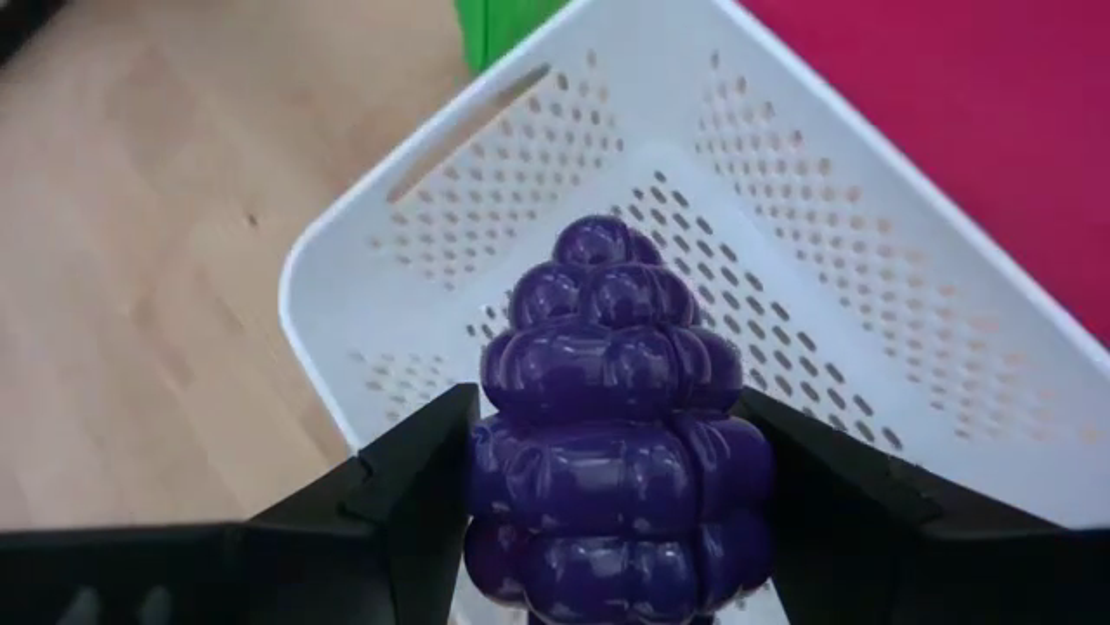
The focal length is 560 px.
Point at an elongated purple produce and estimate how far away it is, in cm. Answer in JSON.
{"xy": [621, 476], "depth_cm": 6.6}
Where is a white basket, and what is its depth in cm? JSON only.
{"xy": [672, 127], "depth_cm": 21.1}
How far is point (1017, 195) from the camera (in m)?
0.184
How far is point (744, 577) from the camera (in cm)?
7.2
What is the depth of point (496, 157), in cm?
18.3
